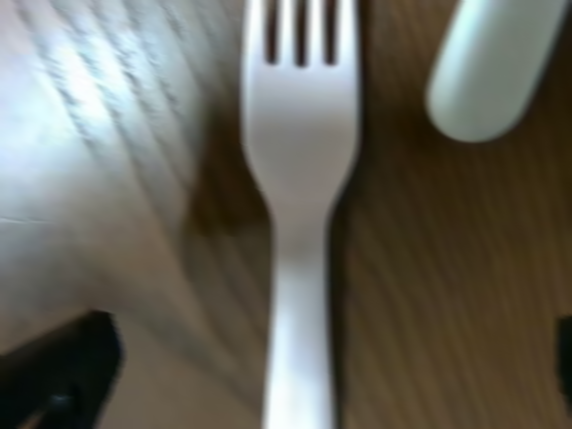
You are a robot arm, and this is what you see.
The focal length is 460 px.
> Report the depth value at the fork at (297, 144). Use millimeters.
106
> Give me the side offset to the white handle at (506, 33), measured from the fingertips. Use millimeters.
right 39
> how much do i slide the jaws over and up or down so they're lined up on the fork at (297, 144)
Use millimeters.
left 7 / up 32
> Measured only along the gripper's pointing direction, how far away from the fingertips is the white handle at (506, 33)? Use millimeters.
32
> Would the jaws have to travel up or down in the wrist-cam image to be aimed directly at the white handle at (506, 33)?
up
